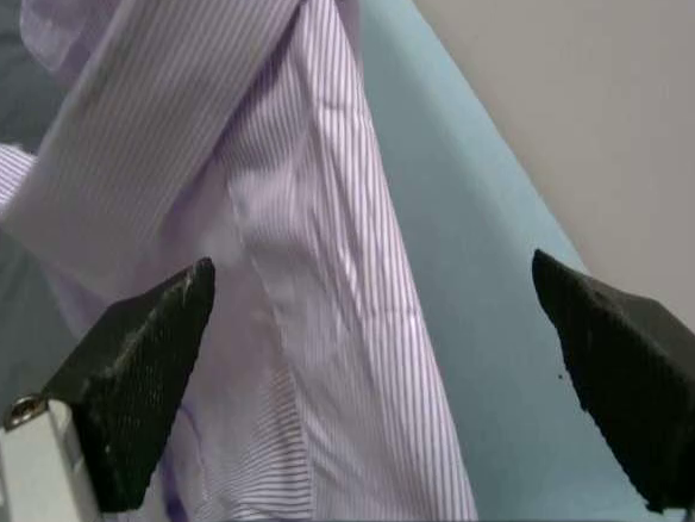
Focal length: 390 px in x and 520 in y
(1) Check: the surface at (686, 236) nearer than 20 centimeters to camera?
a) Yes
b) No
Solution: b
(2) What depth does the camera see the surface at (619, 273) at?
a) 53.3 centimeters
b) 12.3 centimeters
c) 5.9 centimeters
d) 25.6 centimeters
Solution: a
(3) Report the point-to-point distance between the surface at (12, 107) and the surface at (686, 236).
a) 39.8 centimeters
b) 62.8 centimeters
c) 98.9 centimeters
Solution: c
